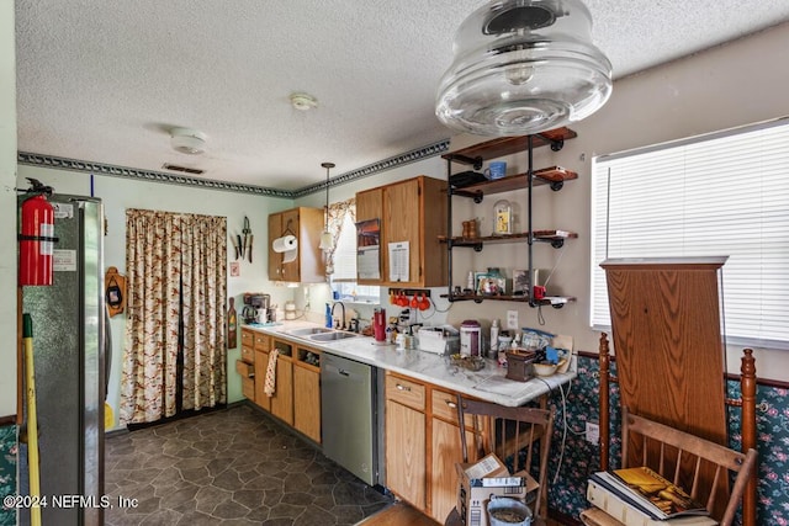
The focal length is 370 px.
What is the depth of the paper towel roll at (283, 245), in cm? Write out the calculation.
Edge pixels: (271, 247), (297, 241)
Physical size ≈ 28.6 cm
Apparent size = sqrt((297 - 271)^2 + (247 - 241)^2) = 27 px
Distance from the camera = focal length * physical size / apparent size = 370 * 28.6 / 27 = 391.9 cm
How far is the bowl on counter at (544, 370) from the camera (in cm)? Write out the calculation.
Edge pixels: (533, 368), (557, 368)
Physical size ≈ 13.2 cm
Apparent size = 557 - 533 = 24 px
Distance from the camera = focal length * physical size / apparent size = 370 * 13.2 / 24 = 203.5 cm
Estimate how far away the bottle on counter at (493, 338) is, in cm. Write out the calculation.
Edge pixels: (495, 319), (493, 358)
Physical size ≈ 25.9 cm
Apparent size = sqrt((495 - 493)^2 + (358 - 319)^2) = 39 px
Distance from the camera = focal length * physical size / apparent size = 370 * 25.9 / 39 = 245.7 cm
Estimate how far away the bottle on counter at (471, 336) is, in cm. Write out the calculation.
Edge pixels: (470, 319), (471, 357)
Physical size ≈ 25.5 cm
Apparent size = sqrt((471 - 470)^2 + (357 - 319)^2) = 38 px
Distance from the camera = focal length * physical size / apparent size = 370 * 25.5 / 38 = 248.3 cm
